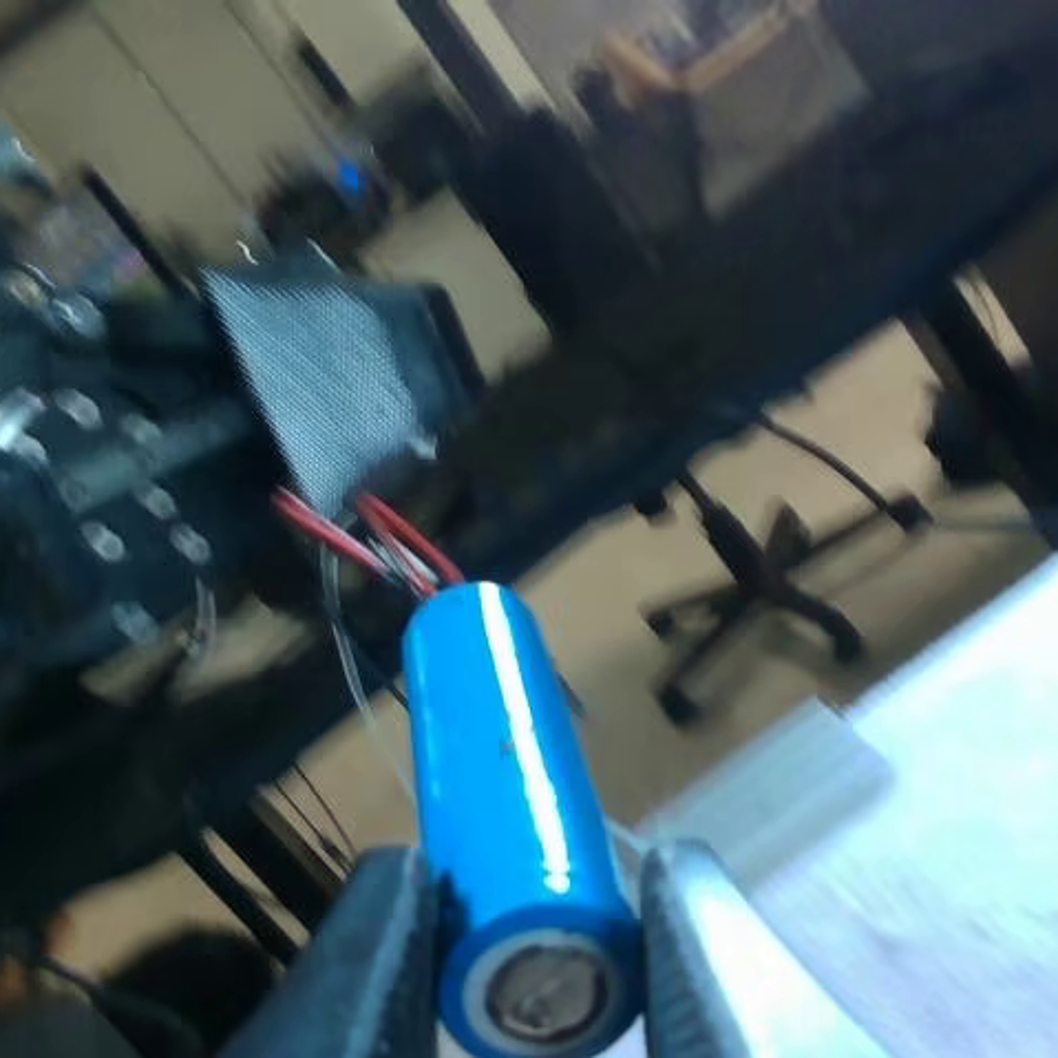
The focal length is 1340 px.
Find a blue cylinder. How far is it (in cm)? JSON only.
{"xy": [540, 981], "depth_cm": 10.2}
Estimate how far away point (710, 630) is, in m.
2.30
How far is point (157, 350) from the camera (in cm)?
27.0
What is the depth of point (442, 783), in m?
0.12
